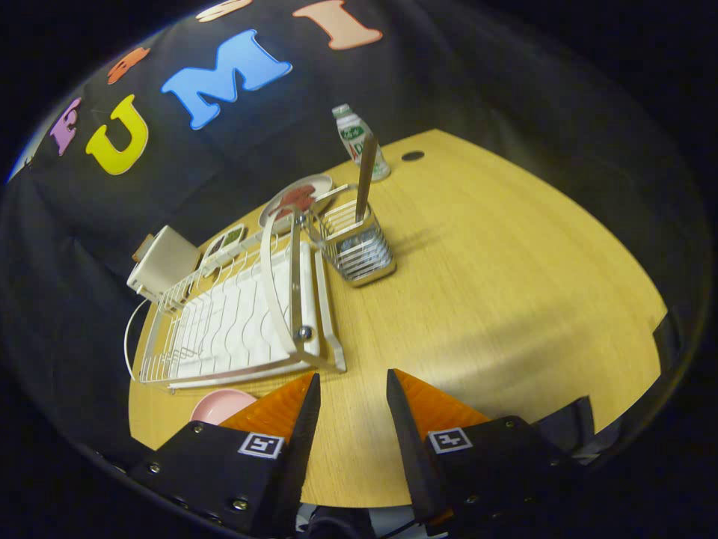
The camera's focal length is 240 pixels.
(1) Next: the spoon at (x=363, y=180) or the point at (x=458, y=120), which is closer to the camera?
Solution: The spoon at (x=363, y=180).
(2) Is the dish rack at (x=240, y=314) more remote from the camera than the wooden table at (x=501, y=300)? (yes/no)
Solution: Yes.
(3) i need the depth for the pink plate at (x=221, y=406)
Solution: Roughly 0.257 m.
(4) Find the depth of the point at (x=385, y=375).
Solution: Roughly 0.217 m.
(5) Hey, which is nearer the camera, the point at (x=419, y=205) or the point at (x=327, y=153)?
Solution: The point at (x=419, y=205).
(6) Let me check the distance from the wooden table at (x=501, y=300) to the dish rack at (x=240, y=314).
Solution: Roughly 0.380 m.
